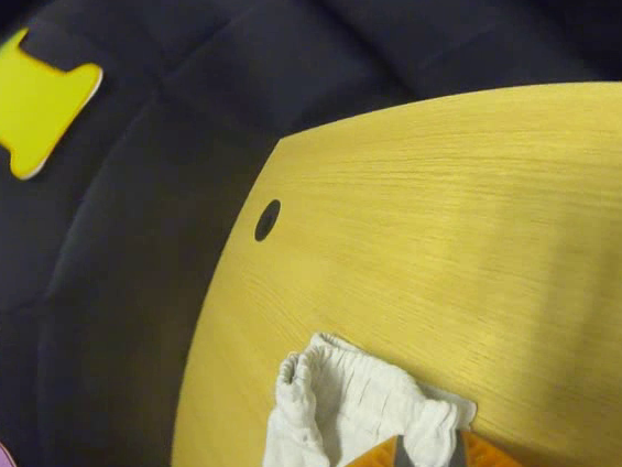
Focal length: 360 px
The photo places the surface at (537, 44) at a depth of 37cm.
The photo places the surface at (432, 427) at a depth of 10cm.
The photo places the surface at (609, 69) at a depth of 34cm.
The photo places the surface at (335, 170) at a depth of 31cm.
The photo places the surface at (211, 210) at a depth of 49cm.
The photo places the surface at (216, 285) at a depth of 45cm.
